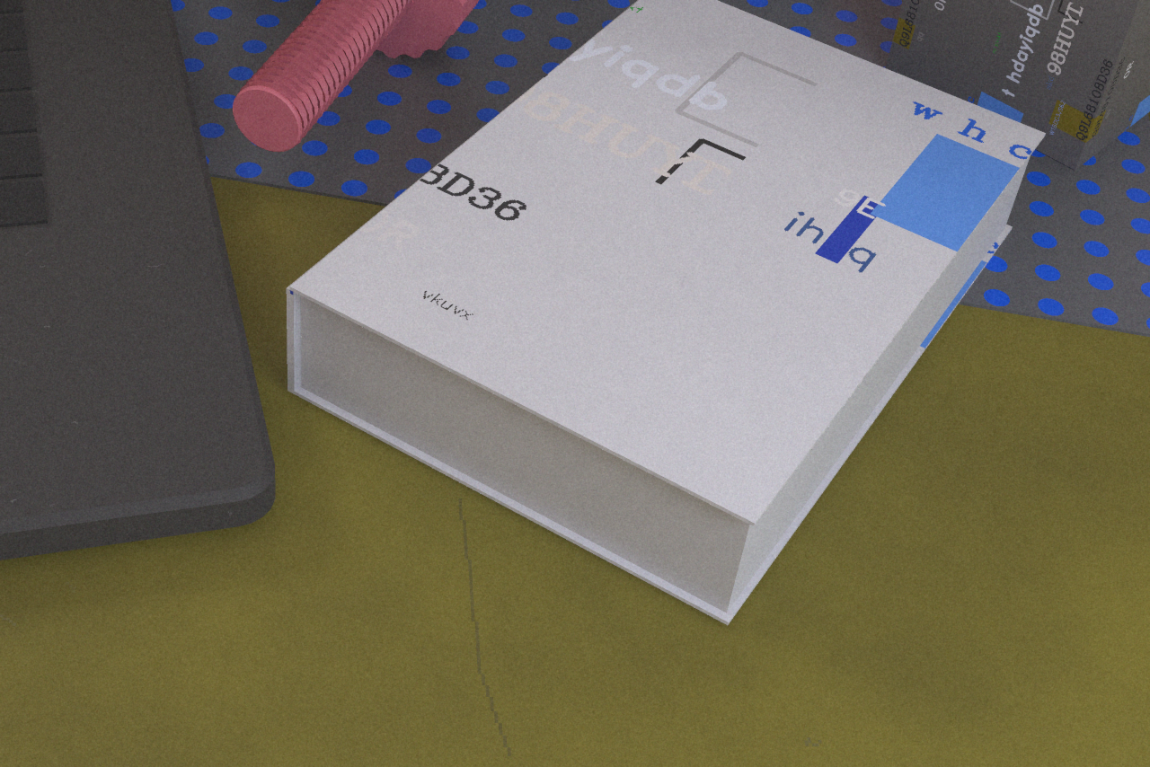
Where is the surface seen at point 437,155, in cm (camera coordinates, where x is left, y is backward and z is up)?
(3.8, -47.7, 6.3)

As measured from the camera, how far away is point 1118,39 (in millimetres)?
474

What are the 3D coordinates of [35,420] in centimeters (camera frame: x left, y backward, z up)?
(11.6, -37.4, -0.8)

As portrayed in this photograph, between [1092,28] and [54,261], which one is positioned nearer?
[54,261]

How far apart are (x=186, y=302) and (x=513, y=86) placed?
0.141m

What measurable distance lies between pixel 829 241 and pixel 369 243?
0.110 metres

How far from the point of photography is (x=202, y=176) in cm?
44.1

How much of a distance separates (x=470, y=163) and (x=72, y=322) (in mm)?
101

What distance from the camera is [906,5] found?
516 millimetres

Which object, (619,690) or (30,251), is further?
(30,251)

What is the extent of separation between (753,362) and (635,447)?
0.039 metres

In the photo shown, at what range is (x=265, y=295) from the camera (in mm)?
430

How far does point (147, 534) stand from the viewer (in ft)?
1.198

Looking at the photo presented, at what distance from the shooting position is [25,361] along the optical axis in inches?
15.21

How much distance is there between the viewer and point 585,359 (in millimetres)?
375

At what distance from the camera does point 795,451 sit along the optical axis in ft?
1.187

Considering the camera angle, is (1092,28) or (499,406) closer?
(499,406)

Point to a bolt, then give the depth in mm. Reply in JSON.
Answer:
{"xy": [335, 60], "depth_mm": 455}
